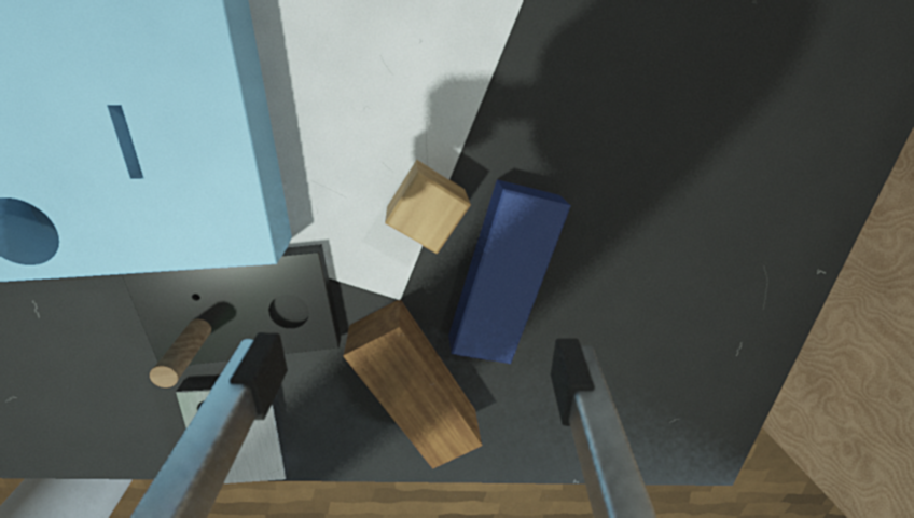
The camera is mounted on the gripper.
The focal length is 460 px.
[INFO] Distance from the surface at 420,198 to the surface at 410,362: 8.6 centimeters
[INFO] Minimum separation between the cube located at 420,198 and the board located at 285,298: 3.8 centimeters
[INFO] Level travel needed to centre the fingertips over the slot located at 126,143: 11.6 centimeters
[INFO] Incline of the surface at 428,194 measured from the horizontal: 0°
